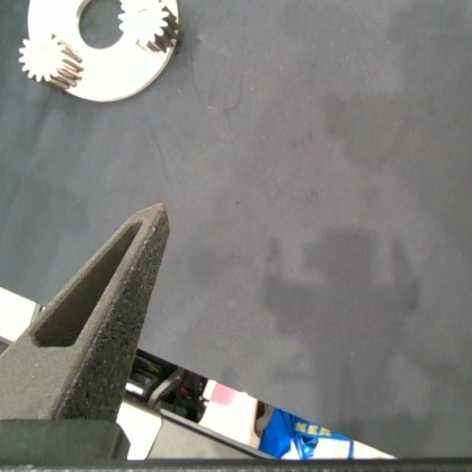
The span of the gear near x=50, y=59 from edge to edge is 5.3 cm.
